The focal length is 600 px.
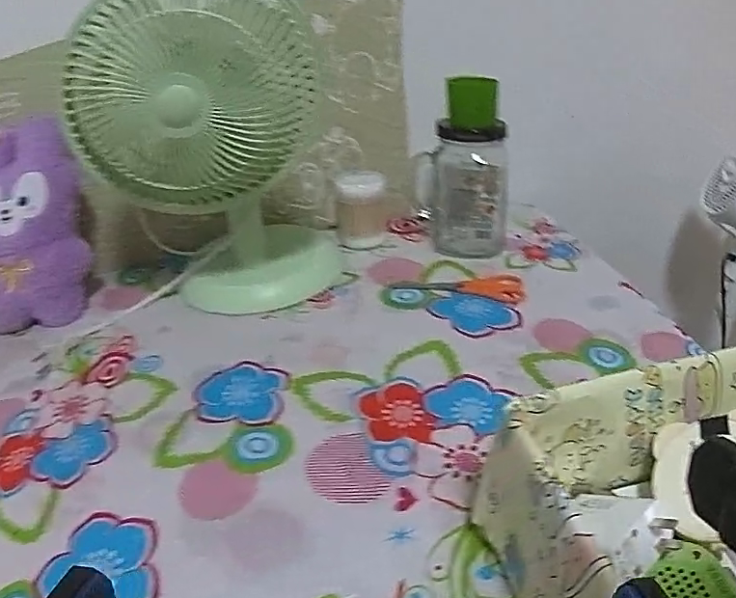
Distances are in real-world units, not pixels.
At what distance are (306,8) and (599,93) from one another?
39.5cm

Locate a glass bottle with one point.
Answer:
(469, 181)

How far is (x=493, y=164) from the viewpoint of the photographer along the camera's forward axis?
1.933 ft

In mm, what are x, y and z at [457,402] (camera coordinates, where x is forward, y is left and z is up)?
(427, -66, -75)

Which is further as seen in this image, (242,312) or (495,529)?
(242,312)

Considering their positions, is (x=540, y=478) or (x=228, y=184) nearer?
(x=540, y=478)

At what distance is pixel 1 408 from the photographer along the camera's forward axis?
455 mm

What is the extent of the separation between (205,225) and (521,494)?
53.9 cm

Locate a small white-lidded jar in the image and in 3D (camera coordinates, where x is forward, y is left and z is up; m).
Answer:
[357, 208], at (0.649, 0.011, 0.100)

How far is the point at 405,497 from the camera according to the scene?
1.148 feet

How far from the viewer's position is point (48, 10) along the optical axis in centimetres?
52.5

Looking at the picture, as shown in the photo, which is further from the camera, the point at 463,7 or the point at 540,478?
the point at 463,7

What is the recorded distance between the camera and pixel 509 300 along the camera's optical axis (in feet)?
1.814

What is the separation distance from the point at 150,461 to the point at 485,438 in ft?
0.772

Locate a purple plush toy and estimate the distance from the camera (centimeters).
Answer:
(28, 231), 53.7 centimeters

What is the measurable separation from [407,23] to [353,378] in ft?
1.406

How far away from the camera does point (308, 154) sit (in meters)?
0.687

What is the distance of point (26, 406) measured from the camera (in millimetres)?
455

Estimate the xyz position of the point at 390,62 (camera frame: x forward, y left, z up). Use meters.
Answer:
(0.657, -0.026, 0.279)

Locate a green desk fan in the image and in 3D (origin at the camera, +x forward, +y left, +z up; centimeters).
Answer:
(196, 116), at (42.3, 12.7, 14.2)

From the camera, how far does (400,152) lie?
2.336ft
